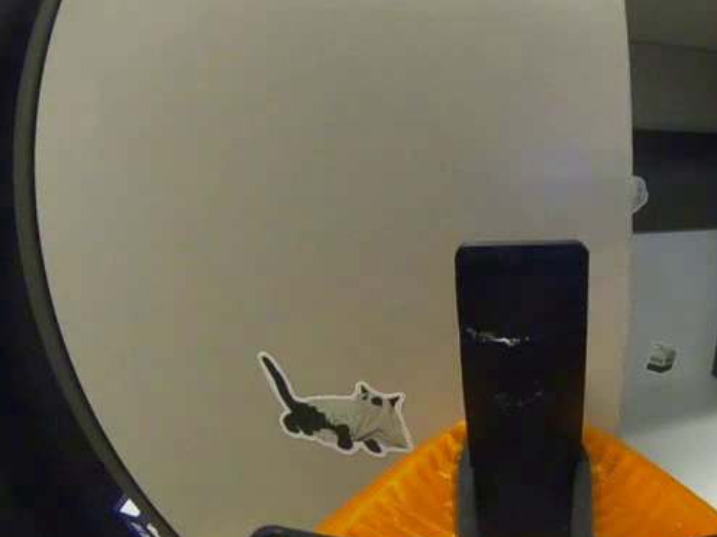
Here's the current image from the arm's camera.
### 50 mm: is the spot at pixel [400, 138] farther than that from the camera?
Yes

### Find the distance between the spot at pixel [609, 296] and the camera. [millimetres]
124 mm

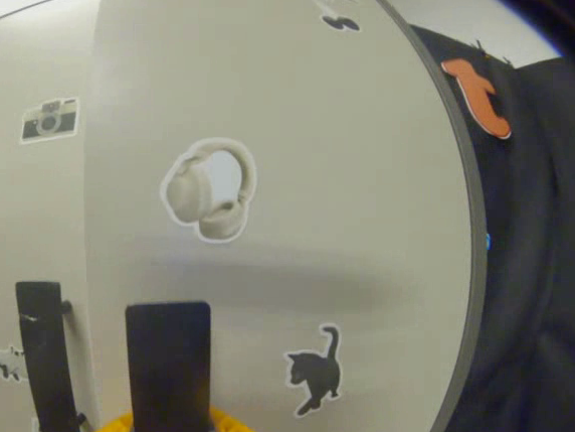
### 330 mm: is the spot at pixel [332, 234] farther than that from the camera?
No

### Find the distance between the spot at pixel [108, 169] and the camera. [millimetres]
142 mm

